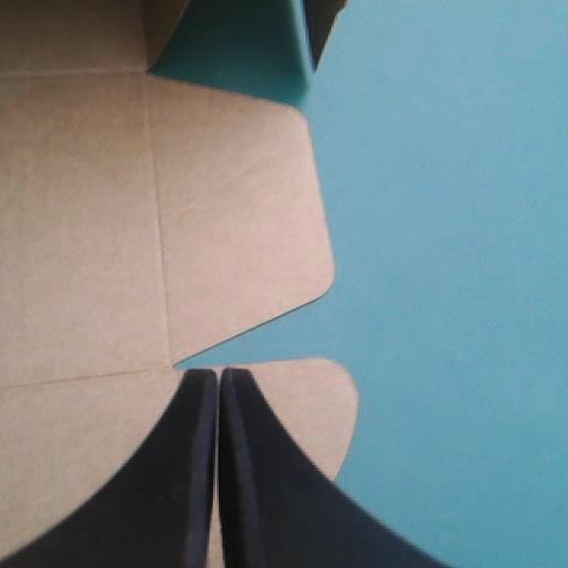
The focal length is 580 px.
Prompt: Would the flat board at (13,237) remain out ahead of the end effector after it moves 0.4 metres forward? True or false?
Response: False.

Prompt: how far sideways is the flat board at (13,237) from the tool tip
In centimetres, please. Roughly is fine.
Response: Left by 11 centimetres.

